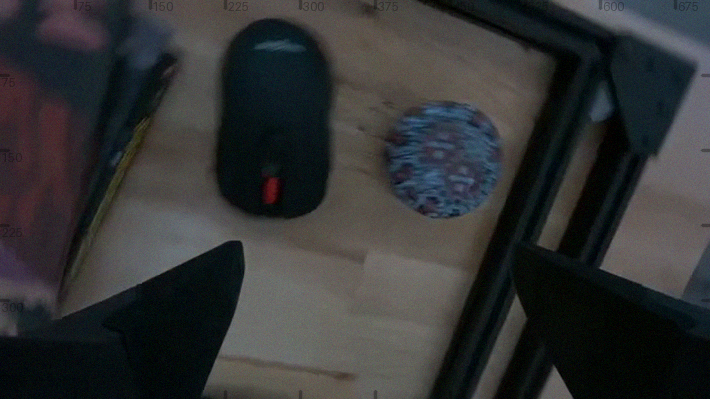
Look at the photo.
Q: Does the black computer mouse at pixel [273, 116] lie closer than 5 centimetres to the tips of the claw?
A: no
